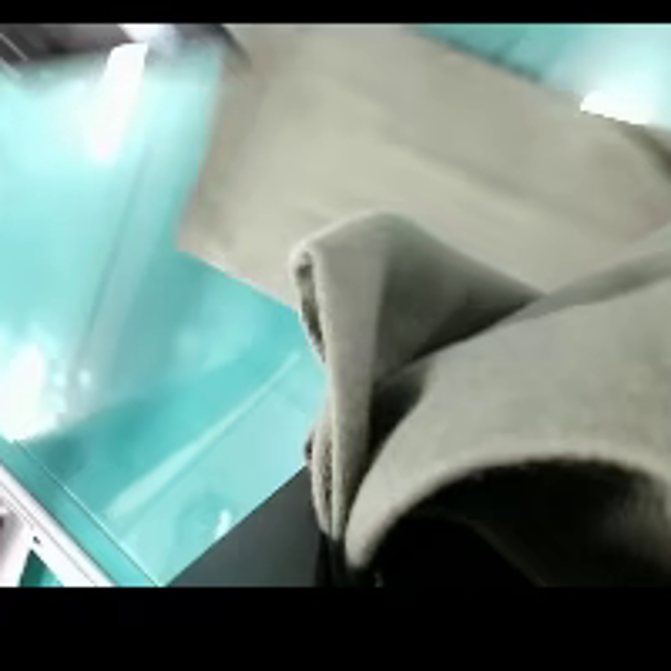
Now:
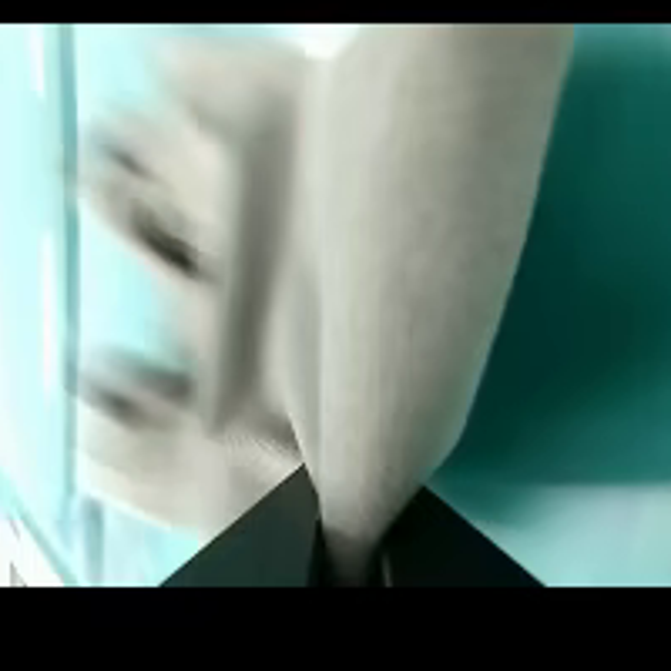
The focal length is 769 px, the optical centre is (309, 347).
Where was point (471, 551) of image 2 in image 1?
on the gripper
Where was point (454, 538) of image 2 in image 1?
on the gripper
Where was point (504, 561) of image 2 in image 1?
on the gripper
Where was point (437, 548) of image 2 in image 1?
on the gripper
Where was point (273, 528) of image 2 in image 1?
on the gripper
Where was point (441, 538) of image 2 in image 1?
on the gripper
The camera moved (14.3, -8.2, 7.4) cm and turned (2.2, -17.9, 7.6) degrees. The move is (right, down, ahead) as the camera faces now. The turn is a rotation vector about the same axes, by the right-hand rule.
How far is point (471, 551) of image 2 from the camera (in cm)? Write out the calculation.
Same point in image 1: it moves with the camera, so can't triangulate
Depth by eye: about 11.6 cm
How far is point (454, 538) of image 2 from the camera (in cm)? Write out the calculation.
Same point in image 1: it moves with the camera, so can't triangulate
Depth by eye: about 11.9 cm
